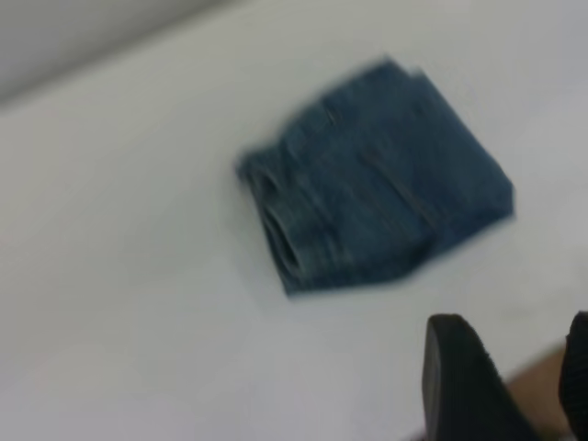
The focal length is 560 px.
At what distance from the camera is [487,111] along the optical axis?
631 mm

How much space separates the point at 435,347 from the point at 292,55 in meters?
0.610

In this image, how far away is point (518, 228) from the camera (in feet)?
1.914

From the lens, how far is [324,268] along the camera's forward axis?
0.542 m

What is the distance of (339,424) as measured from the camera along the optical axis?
0.522 meters

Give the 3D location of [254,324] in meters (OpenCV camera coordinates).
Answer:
(-0.045, 0.097, 0.558)

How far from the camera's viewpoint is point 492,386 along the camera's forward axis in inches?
3.80

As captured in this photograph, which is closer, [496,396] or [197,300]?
[496,396]

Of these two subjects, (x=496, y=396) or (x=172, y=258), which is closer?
(x=496, y=396)

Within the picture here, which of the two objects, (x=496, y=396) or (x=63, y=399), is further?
(x=63, y=399)

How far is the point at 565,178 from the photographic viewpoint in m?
0.599

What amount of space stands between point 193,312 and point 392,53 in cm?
37.9

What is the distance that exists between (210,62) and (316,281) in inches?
12.28

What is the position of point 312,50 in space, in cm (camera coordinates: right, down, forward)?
(1.5, -21.2, 67.8)

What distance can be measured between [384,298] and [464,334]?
0.456m

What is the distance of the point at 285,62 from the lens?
26.52 inches

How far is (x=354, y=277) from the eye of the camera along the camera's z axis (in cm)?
55.1
